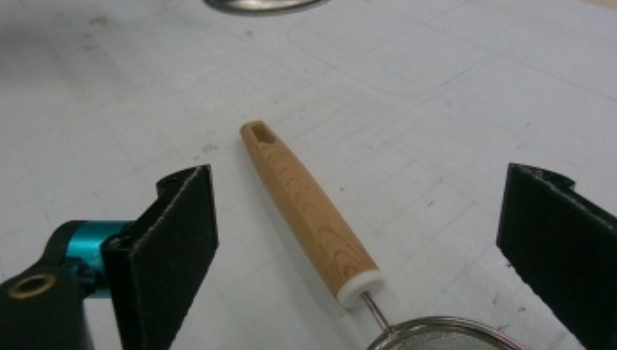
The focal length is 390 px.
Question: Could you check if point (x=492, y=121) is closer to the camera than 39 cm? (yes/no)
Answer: Yes.

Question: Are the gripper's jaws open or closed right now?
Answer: The gripper's jaws are open, with a wide gap between them.

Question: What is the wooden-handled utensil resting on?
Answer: It is resting on a whitish, flat surface with faint lines and marks.

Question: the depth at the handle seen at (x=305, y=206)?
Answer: 16.5 cm.

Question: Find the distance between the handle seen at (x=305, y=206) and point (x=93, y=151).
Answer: 14.8 cm.

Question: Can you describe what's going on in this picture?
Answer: A kitchen strainer with a wooden handle lies on a pale, slightly marked surface, with its mesh end cut off by the bottom edge of the photo. The dark jaws of a gripper reach in from the left and right. Part of a shiny metal object shows at the top edge.

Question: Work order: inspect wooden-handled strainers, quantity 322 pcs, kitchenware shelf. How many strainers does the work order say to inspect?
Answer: 322 pcs

